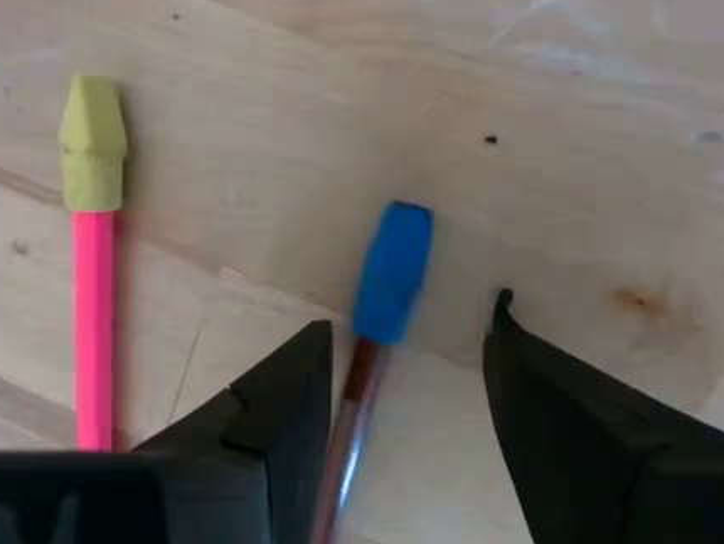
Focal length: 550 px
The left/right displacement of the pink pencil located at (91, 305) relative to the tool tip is 6.1 cm to the left.
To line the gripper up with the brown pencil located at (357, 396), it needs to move 1.0 cm to the left.
